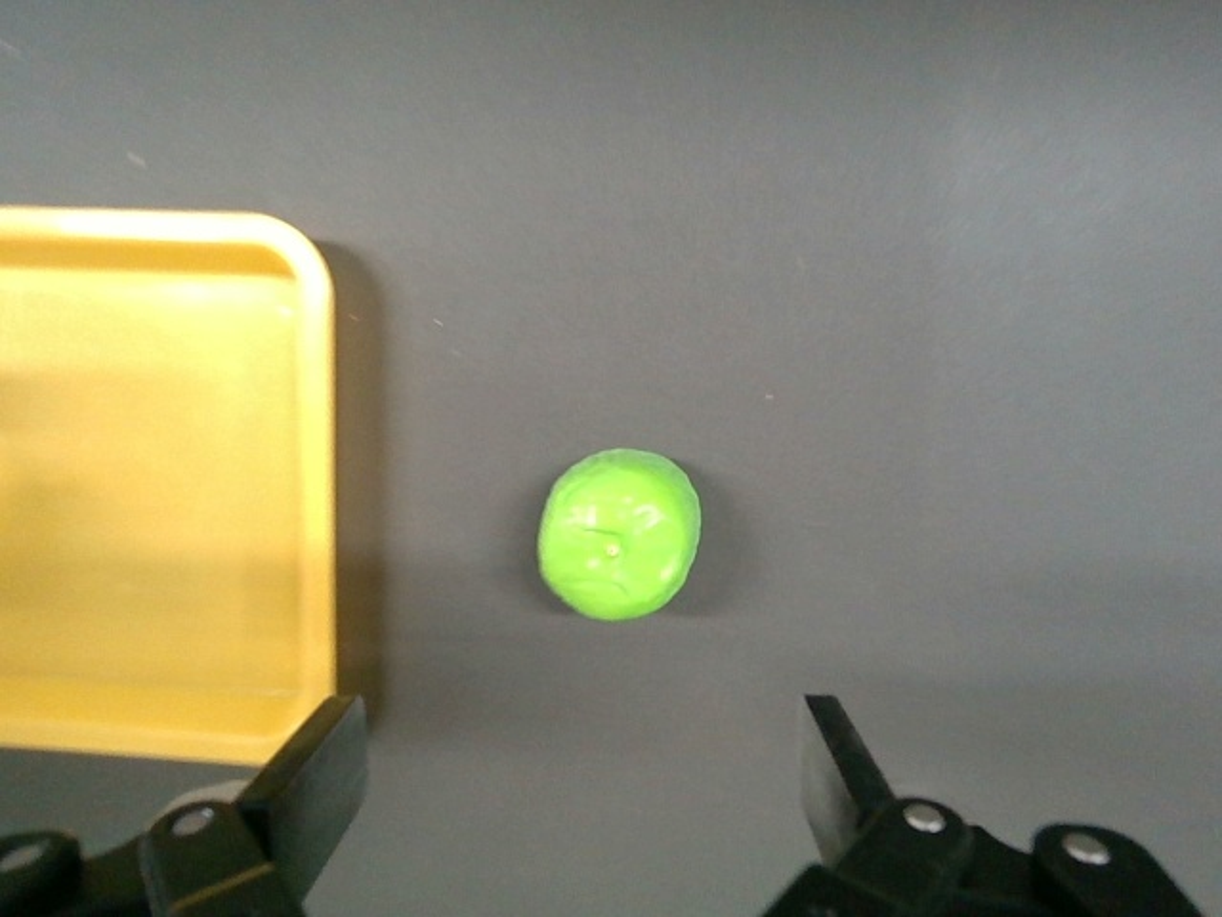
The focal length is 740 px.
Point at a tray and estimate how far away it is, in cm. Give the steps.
Location: (167, 392)
Endpoints: (168, 213), (168, 755)
Size in pixels = 755 - 213 = 542 px
Actual size ~ 26.8 cm
Distance = focal length * actual size / size in pixels = 740 * 26.8 / 542 = 36.6 cm
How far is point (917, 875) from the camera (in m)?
0.09
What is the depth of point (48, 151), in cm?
36.8
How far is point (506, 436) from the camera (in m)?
0.37
